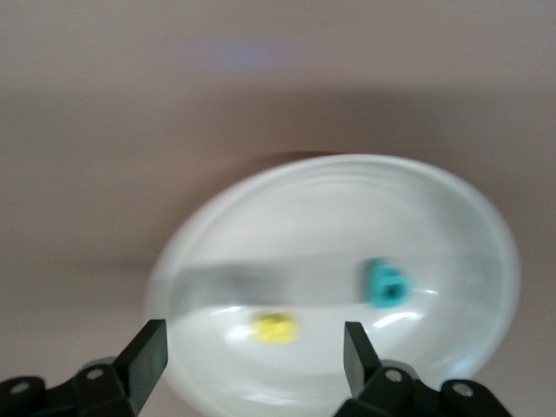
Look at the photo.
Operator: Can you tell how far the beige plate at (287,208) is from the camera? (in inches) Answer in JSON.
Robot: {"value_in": 7.0}
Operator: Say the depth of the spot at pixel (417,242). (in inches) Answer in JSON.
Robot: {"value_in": 7.6}
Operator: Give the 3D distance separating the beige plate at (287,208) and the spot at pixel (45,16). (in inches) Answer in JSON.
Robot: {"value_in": 5.4}
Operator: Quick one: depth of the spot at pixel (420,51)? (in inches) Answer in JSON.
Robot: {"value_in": 6.2}
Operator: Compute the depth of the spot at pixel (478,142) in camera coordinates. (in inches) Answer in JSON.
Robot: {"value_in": 6.9}
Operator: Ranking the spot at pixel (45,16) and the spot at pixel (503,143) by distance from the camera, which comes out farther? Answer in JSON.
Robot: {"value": "spot at pixel (503,143)"}
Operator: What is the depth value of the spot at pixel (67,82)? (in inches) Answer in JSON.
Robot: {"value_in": 6.1}
